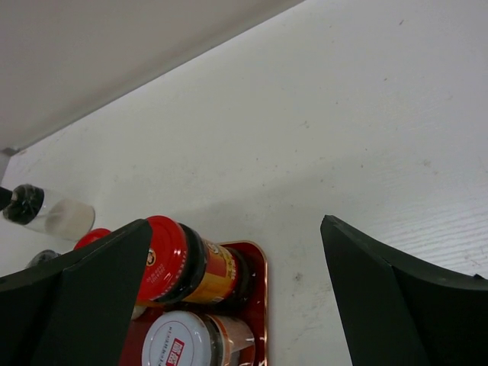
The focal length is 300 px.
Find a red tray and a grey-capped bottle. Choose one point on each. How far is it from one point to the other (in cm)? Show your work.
Red tray: at (253, 313), depth ≈ 30.8 cm
Grey-capped bottle: at (34, 207), depth ≈ 42.4 cm
Offset in the image plane ≈ 32.5 cm
Depth offset = 42.4 − 30.8 = 11.6 cm
Distance = √(offset in the image plane² + depth offset²) = √(32.5² + 11.6²) = 34.5 cm
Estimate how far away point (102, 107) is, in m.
0.656
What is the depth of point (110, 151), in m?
0.564
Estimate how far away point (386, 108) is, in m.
0.339
